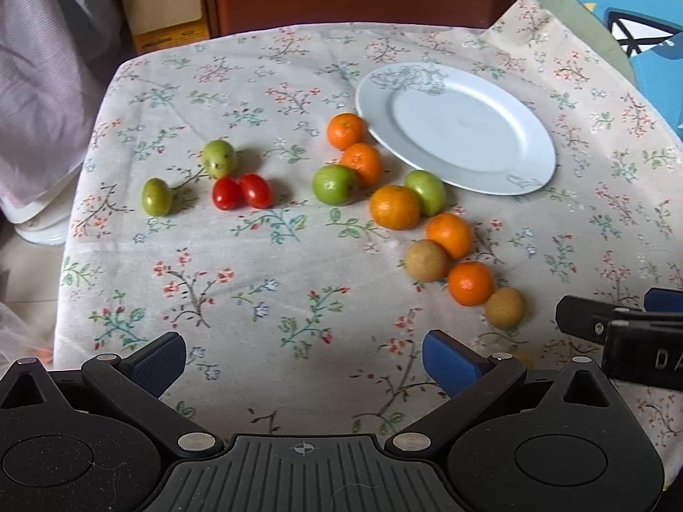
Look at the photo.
<question>Would the part of the cardboard box at pixel [169, 16] survive a crop that discards the left half of the image?</question>
<answer>No</answer>
<question>Hit the cardboard box at pixel [169, 16] sideways toward the farthest side edge of the frame. Which way is that, left or right?</question>
<answer>Right</answer>
